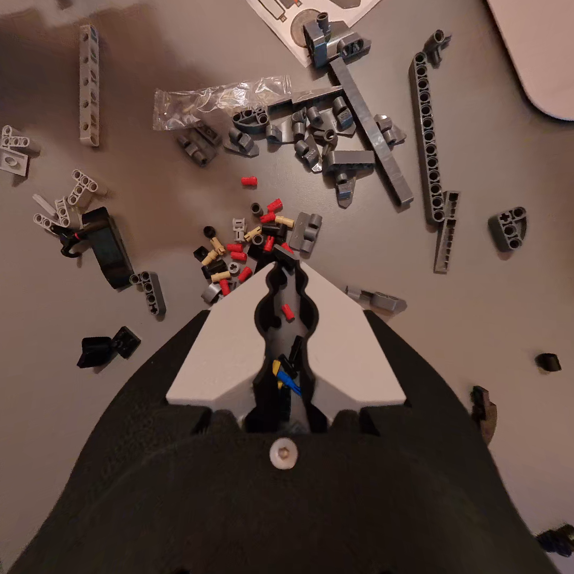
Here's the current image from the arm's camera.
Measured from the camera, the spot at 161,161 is 172 millimetres away.
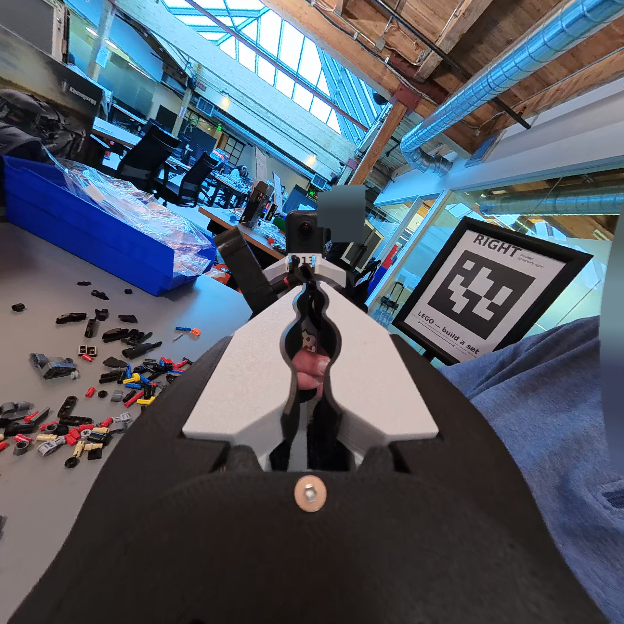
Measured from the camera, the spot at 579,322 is 310 millimetres away.
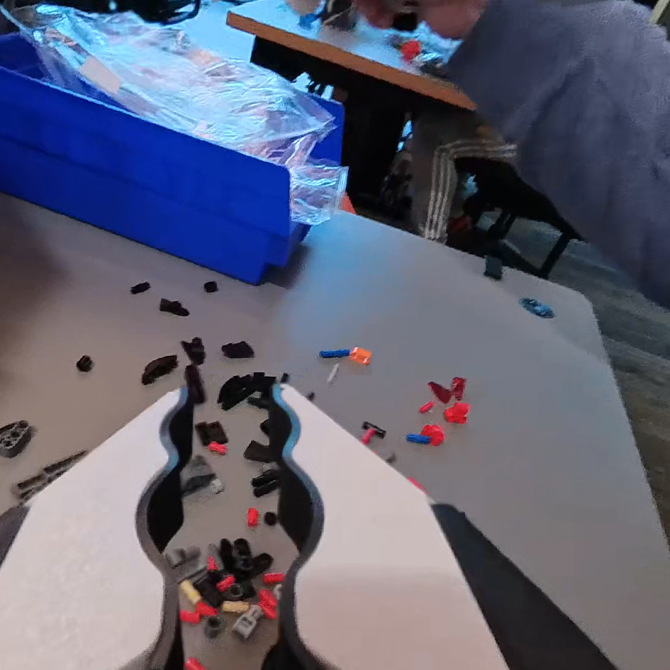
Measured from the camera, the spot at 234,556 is 265 millimetres away.
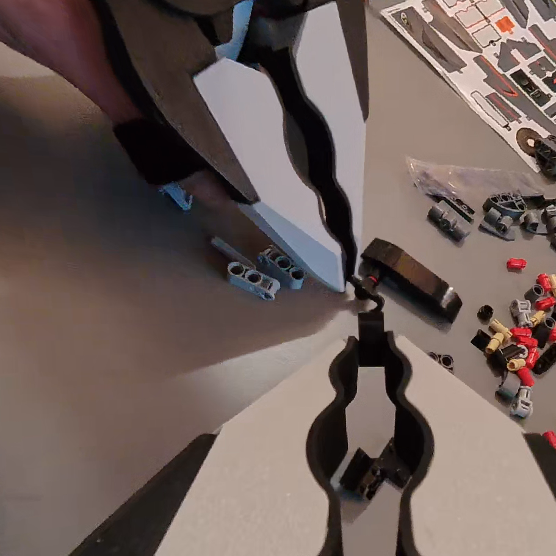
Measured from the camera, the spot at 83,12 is 182 millimetres away.
